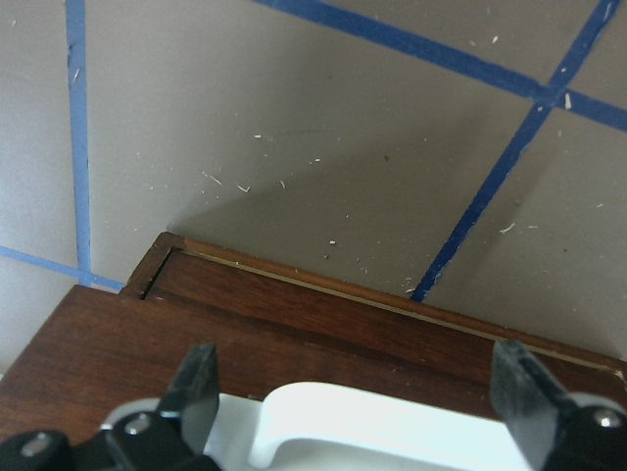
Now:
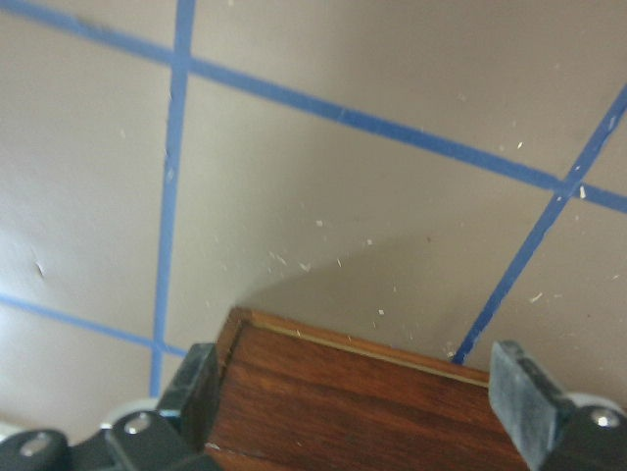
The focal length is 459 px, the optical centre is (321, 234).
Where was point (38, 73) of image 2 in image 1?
out of view
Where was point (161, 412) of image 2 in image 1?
on the gripper
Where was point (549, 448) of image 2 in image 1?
on the gripper
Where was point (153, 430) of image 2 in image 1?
on the gripper
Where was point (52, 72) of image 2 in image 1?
out of view
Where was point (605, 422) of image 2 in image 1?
on the gripper
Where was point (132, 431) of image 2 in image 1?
on the gripper
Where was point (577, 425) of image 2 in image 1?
on the gripper
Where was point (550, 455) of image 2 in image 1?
on the gripper
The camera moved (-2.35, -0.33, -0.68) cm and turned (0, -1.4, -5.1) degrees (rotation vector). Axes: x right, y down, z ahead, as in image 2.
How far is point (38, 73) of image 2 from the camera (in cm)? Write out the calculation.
In image 1: out of view, so can't triangulate
Depth by eye ≈ 28.1 cm
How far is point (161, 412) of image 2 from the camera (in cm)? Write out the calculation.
In image 1: it moves with the camera, so can't triangulate
Depth by eye ≈ 10.6 cm
